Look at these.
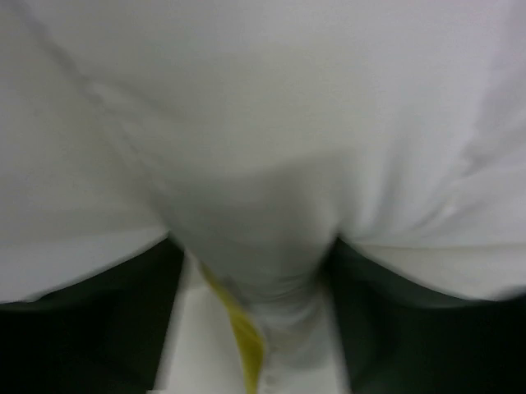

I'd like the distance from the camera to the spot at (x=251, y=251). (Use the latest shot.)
5.9 in

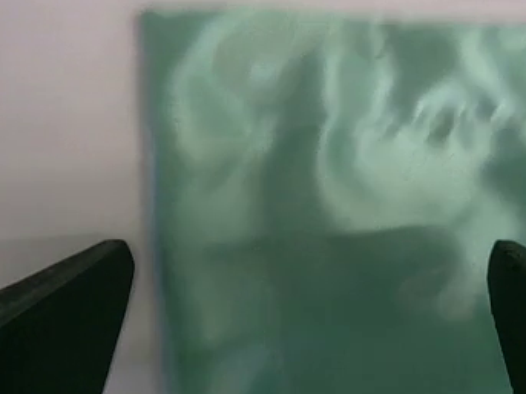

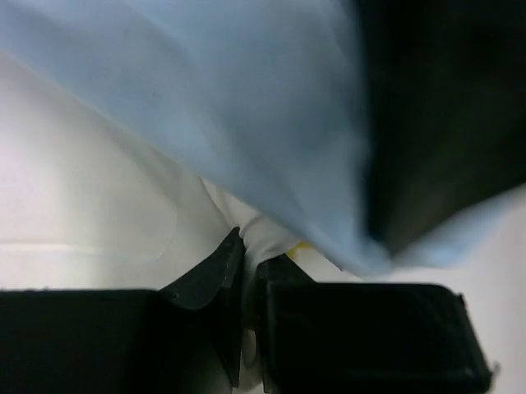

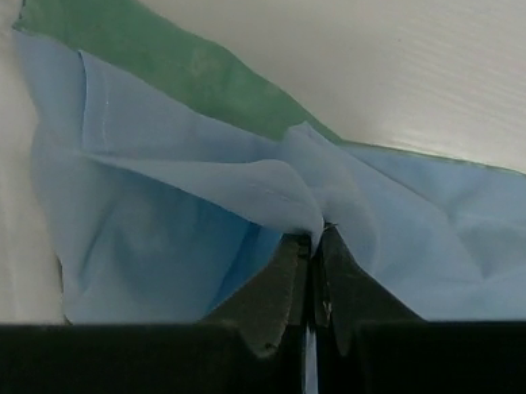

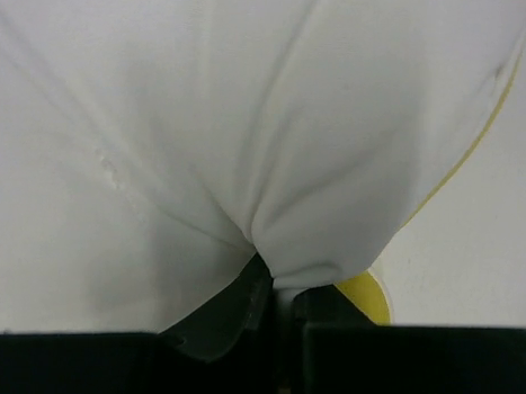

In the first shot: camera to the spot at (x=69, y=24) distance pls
4.4 in

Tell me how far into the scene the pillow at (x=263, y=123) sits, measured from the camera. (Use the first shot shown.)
5.3 in

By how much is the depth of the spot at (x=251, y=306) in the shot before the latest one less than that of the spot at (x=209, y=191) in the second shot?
2.7 in

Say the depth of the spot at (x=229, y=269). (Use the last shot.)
7.4 in

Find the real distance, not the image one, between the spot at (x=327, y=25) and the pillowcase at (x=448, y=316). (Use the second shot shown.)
3.5 in

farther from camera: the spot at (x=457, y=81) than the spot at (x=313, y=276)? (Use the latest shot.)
yes

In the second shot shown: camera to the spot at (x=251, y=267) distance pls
6.3 in

